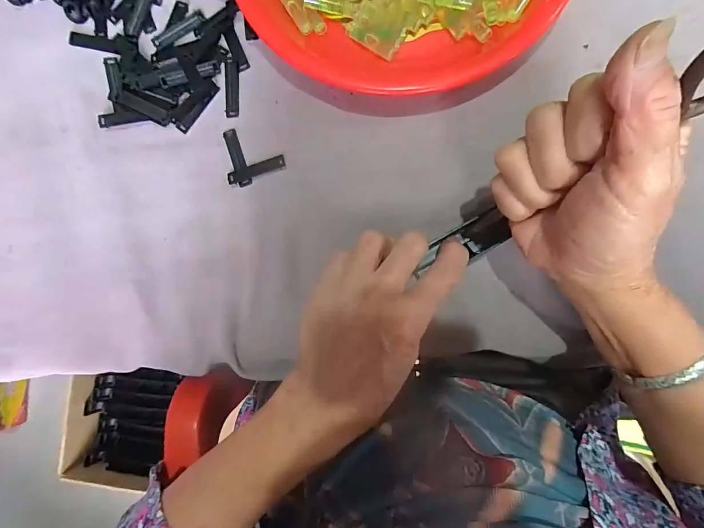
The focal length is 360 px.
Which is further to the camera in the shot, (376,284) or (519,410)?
(519,410)

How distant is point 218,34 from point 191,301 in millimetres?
214

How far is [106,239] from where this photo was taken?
29.0 cm

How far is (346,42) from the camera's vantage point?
0.272m

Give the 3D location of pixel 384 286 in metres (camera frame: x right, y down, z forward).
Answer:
(0.019, 0.013, 0.207)

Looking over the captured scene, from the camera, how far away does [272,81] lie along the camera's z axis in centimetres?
28.2

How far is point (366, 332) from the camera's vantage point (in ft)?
0.664

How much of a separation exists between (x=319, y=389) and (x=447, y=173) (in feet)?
0.580

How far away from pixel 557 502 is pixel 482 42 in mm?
322

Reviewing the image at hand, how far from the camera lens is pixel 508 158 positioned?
0.184 m

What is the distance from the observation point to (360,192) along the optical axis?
271mm

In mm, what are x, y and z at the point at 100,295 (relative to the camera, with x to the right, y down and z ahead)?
(-200, 25, 290)

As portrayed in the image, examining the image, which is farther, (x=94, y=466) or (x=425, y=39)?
(x=94, y=466)

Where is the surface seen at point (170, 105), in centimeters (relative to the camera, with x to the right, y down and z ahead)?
(-14.4, -12.6, 28.7)

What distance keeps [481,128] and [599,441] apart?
0.265m

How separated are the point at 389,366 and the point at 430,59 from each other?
0.225 metres

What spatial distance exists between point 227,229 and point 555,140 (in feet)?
0.750

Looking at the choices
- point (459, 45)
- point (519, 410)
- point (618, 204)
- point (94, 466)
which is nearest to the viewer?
point (618, 204)

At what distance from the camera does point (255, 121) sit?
0.935 ft

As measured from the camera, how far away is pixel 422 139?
270mm

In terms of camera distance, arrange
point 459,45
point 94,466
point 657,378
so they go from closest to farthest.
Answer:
point 657,378, point 459,45, point 94,466

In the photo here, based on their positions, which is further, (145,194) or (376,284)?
(145,194)

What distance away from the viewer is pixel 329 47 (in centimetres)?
27.0
